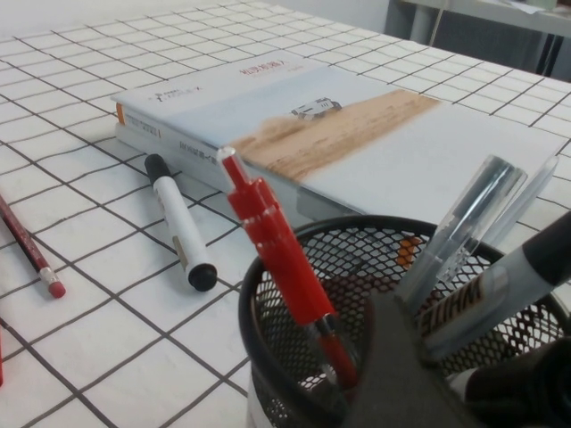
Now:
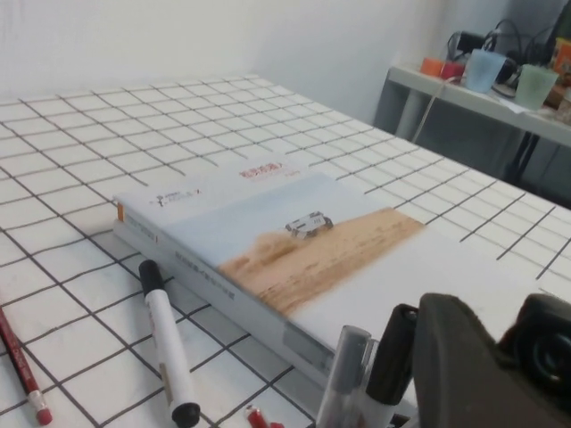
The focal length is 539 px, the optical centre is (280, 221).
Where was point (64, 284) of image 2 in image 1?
[70, 184]
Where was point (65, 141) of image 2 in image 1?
[62, 67]
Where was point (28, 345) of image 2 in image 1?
[37, 234]
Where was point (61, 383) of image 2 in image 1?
[73, 263]
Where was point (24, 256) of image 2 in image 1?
[28, 163]
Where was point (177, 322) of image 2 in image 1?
[188, 206]
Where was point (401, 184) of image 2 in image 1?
[413, 78]
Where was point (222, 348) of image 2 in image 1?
[236, 225]
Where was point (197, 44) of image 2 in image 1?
out of view
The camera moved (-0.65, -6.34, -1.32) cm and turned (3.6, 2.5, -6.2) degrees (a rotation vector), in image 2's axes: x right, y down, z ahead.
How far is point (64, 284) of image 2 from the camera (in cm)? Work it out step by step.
Same point in image 1: (70, 184)
Lens distortion: small
Corrected for the turn = (70, 184) rotated by (-3.6, -2.5, 6.2) degrees = (47, 193)
Parallax in y = 193 - 284 = -91 px
Pixels from centre = 193 - 221 = -28 px
Depth = (focal length * move down - pixels from centre * move ahead) / parallax = (539 * (-6.34) - (-28) * (-1.32)) / (-91) = (-3417.26 - 36.96) / (-91) = -3454.22 / (-91) = 38.0 cm
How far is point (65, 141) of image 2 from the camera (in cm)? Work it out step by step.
Same point in image 1: (62, 67)
Lens distortion: small
Corrected for the turn = (62, 67) rotated by (-3.6, -2.5, 6.2) degrees = (54, 77)
Parallax in y = 77 - 141 = -64 px
Pixels from centre = 77 - 221 = -144 px
Depth = (focal length * move down - pixels from centre * move ahead) / parallax = (539 * (-6.34) - (-144) * (-1.32)) / (-64) = (-3417.26 - 190.08) / (-64) = -3607.34 / (-64) = 56.4 cm
